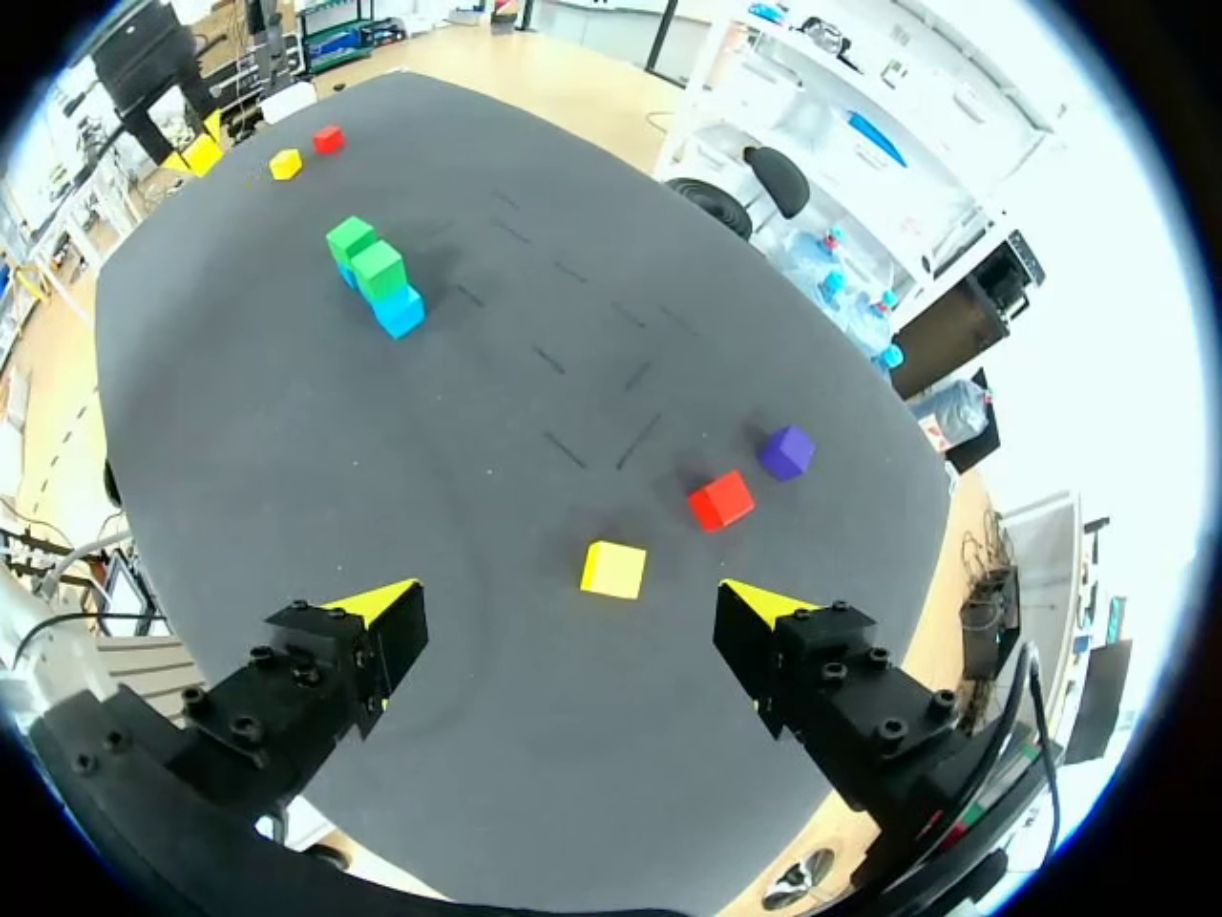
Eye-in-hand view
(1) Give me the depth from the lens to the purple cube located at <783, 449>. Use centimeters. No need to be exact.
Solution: Around 28 centimeters.
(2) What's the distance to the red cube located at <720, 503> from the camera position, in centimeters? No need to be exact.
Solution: I'd say 26 centimeters.
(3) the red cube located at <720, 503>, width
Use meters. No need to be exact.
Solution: The red cube located at <720, 503>: about 0.04 meters.
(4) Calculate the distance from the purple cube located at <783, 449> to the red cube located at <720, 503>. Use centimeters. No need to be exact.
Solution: I get 7 centimeters.
